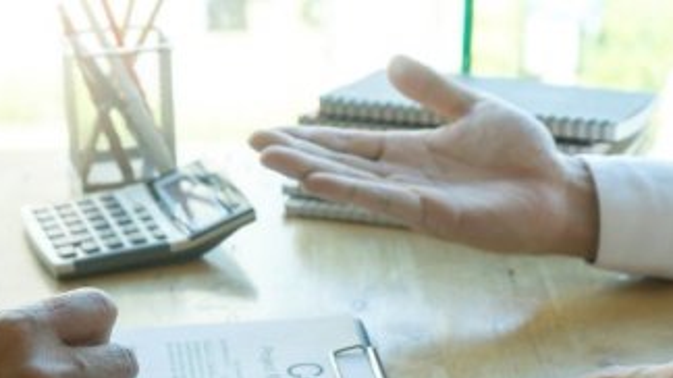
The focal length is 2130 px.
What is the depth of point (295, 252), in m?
1.267
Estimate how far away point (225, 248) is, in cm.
127.9
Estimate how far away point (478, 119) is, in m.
1.256
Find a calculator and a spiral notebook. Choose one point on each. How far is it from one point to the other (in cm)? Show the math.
Calculator: pixel (138, 223), depth ≈ 127.6 cm
Spiral notebook: pixel (520, 92), depth ≈ 135.2 cm
Gap in the image plane ≈ 26.0 cm
Depth gap = 135.2 - 127.6 = 7.6 cm
Total distance = √(gap in the image plane² + depth gap²) = √(26.0² + 7.6²) = 27.1 cm
